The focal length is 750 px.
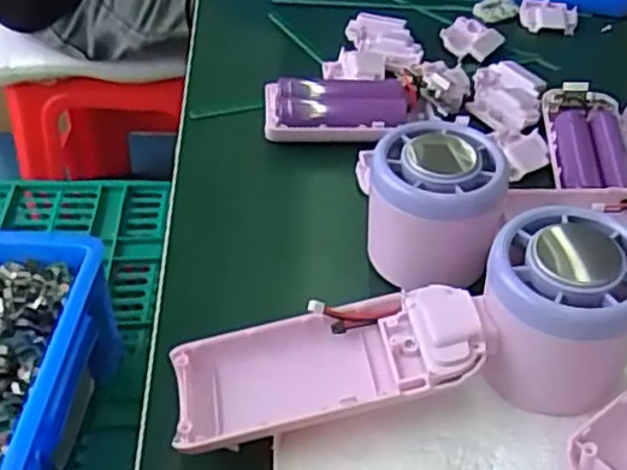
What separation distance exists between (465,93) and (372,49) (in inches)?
2.62

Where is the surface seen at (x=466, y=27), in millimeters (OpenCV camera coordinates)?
(98, -132, 478)

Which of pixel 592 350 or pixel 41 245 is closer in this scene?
pixel 592 350

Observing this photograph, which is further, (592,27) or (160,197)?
(160,197)

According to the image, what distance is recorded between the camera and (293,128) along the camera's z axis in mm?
385

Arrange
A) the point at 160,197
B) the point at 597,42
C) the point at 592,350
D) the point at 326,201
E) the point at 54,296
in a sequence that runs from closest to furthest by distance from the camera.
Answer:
the point at 592,350 < the point at 326,201 < the point at 597,42 < the point at 54,296 < the point at 160,197

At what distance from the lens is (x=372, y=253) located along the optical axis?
32.9 cm

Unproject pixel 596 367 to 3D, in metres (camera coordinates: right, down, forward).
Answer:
(0.099, 0.046, 0.250)

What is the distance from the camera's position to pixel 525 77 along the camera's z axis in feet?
1.401

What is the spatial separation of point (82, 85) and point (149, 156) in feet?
1.849

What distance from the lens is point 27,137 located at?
1.030 metres

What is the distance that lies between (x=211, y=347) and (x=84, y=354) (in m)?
0.396

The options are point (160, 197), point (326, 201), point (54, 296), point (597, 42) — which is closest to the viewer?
point (326, 201)

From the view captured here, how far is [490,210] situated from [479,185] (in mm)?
11

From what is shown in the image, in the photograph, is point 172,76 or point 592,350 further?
point 172,76

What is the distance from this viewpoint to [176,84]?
975mm

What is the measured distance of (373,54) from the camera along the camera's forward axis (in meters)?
0.452

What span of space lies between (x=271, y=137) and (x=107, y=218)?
0.546 metres

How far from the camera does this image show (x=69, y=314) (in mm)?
635

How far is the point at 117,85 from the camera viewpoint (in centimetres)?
99.6

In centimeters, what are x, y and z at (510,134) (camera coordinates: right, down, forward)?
(10.7, -5.4, 39.7)

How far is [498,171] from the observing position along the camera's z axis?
29.6 cm

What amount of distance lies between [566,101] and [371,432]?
0.234 metres
